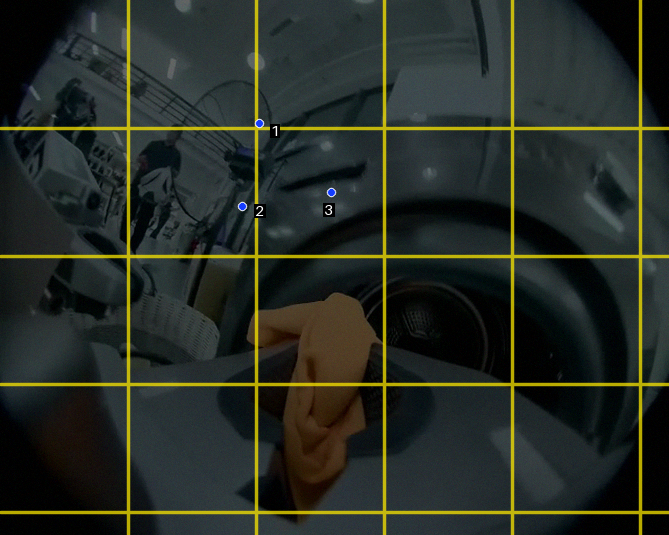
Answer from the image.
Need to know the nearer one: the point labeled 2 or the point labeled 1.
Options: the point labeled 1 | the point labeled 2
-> the point labeled 2
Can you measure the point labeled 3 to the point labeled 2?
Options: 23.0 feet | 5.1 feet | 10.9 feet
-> 10.9 feet
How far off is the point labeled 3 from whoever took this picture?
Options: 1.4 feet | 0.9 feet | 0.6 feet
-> 0.6 feet
